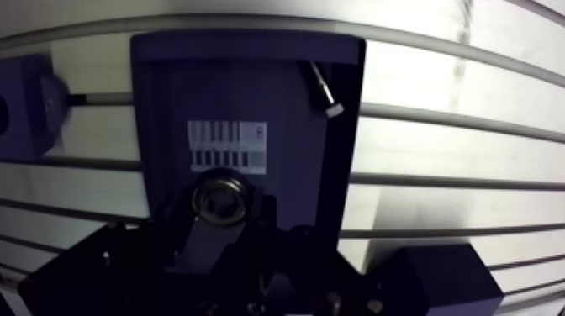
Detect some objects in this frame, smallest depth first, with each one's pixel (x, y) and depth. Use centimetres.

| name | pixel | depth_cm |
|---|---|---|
| dark blue block | [32, 103] | 17.3 |
| silver metal bolt | [335, 108] | 17.7 |
| dark blue block | [440, 280] | 21.4 |

